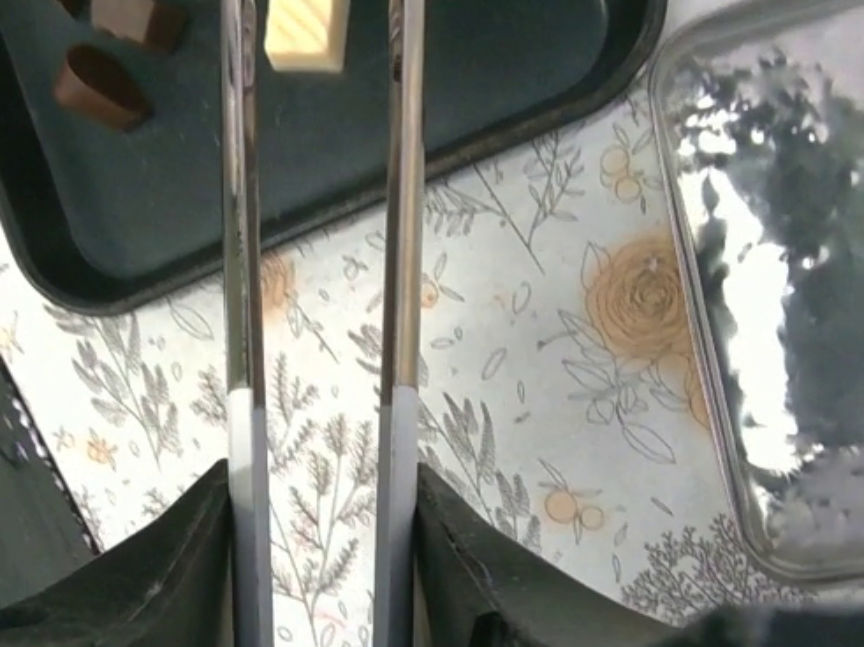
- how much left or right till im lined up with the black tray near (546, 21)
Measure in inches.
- Estimate: 2.9 in right.
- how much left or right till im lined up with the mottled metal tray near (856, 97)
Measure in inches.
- Estimate: 6.5 in right.
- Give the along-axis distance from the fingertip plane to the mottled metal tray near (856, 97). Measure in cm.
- 13.8 cm or so.
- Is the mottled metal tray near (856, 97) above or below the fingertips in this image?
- In the image, the mottled metal tray near (856, 97) is above the fingertips.
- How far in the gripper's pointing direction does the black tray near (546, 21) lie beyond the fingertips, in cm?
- Looks like 17.7 cm.
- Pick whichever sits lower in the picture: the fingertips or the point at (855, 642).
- The point at (855, 642) is lower in the picture.
